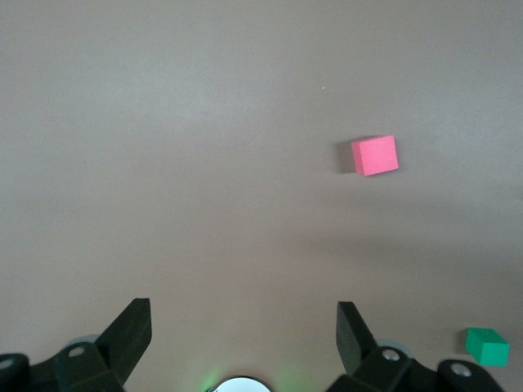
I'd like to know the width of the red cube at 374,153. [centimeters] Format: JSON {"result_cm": 6.9}
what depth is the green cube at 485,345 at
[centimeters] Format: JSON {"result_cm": 60.8}
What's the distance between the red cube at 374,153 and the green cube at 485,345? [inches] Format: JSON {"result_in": 17.3}
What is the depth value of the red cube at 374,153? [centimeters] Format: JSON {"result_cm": 54.3}
